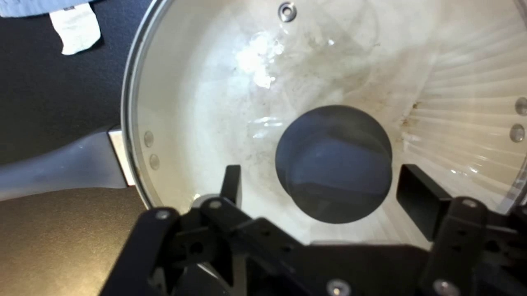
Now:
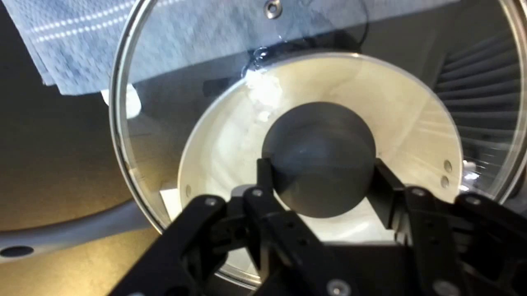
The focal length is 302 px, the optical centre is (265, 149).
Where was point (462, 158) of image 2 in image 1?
out of view
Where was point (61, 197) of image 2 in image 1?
[6, 159]
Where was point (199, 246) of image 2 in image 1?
on the gripper
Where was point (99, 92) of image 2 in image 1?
[46, 14]
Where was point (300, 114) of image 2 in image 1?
moved
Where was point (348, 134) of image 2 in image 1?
moved
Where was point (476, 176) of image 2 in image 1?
out of view
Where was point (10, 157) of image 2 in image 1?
out of view
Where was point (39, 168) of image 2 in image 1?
out of view
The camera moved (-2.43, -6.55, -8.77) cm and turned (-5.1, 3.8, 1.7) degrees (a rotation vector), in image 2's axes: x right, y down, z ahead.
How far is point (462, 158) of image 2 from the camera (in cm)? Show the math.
In image 1: out of view, so can't triangulate
Depth: about 24.0 cm
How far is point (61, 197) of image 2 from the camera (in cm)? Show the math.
In image 1: (6, 159)
Lens distortion: small
With the camera's turn undone = (6, 159) rotated by (5.1, -3.8, -1.7) degrees = (-31, 140)
Shift in x = -31 - 61 = -92 px
Pixels from centre = -31 - 265 = -296 px
Depth = (focal length * move right - pixels from centre * move ahead) / shift = (302 * (-2.43) - (-296) * (-8.77)) / (-92) = (-733.86 - 2595.92) / (-92) = -3329.78 / (-92) = 36.2 cm
